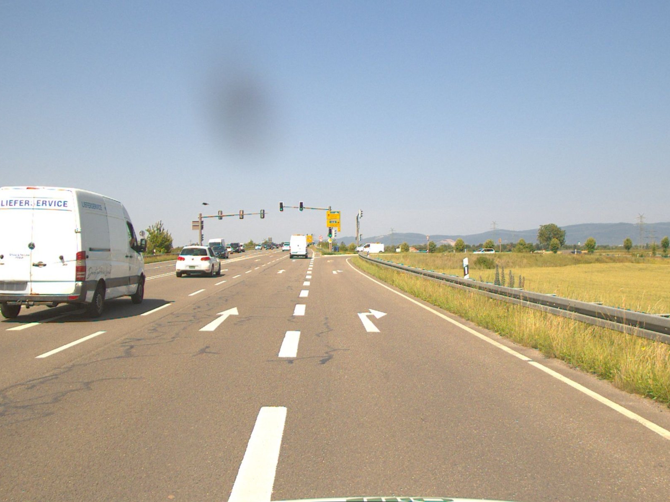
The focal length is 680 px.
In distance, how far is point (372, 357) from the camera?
969 cm

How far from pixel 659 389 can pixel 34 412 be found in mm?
6166

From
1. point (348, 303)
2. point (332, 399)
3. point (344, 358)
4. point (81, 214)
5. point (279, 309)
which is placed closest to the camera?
point (332, 399)

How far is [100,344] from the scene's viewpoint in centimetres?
1092

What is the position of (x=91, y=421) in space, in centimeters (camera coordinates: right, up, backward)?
(-214, -144, -608)

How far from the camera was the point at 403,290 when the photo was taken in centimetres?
2447

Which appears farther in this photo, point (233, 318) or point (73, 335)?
point (233, 318)

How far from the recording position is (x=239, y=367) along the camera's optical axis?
8.77m

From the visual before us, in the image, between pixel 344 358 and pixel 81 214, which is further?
pixel 81 214

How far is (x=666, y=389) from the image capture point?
683 centimetres

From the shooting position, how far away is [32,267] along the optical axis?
42.0 feet

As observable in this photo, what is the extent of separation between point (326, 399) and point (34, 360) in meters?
4.66

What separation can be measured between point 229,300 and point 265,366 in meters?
11.1

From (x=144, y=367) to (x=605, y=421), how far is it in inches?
222

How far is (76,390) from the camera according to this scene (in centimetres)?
741

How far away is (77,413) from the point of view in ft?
20.8

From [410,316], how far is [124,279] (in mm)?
6862

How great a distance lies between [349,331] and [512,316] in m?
3.07

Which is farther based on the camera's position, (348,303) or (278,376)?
(348,303)

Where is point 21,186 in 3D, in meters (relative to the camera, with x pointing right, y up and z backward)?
(-5.85, 1.15, -12.91)

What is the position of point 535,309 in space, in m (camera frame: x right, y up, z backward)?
(3.35, -0.93, -11.17)

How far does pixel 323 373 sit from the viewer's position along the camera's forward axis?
8.50m

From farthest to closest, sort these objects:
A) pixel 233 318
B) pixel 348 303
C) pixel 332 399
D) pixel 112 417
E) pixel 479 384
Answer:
pixel 348 303 > pixel 233 318 > pixel 479 384 > pixel 332 399 > pixel 112 417
